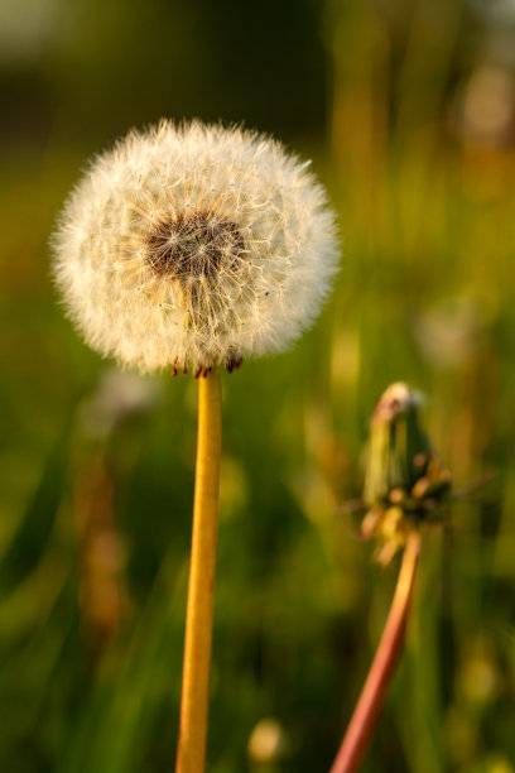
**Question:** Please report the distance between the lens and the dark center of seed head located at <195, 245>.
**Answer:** 19.5 centimeters

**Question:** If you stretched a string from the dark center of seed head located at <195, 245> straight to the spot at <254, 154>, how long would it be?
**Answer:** 2.2 centimeters

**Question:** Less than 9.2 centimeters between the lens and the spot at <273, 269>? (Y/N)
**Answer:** N

